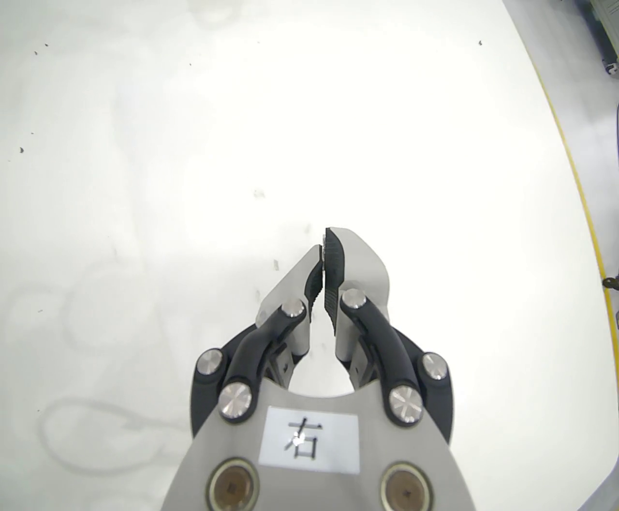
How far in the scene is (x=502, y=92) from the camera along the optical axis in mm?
212

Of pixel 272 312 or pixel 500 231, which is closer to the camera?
pixel 272 312

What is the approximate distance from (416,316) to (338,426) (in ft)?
0.453

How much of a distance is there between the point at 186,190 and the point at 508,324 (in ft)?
0.894

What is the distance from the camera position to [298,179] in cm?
16.2

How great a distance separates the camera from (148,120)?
14.8cm

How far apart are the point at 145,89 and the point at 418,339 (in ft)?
0.870

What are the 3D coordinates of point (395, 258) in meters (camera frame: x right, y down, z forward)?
(0.063, 0.011, 0.172)

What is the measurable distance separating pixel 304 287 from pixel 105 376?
0.487 feet

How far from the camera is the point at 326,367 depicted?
15.6 centimetres

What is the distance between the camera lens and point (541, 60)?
23.1 centimetres

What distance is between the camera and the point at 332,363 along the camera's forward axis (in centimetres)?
15.6

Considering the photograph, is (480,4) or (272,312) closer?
(272,312)

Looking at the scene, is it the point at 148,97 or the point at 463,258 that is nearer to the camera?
the point at 148,97

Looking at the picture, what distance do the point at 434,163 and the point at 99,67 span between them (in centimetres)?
26.1

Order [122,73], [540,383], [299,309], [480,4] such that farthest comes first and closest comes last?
[480,4]
[540,383]
[122,73]
[299,309]

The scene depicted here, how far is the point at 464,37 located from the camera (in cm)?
20.9

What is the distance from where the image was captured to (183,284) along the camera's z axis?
14.4cm

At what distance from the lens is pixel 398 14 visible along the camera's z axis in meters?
0.195

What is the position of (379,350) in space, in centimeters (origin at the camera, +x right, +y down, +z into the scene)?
(2.1, 3.3, 7.1)

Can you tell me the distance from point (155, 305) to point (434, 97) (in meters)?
0.268

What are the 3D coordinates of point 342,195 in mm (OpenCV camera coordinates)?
(22, -35, 168)

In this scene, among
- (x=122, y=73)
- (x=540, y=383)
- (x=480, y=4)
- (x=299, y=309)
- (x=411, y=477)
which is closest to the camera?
(x=411, y=477)
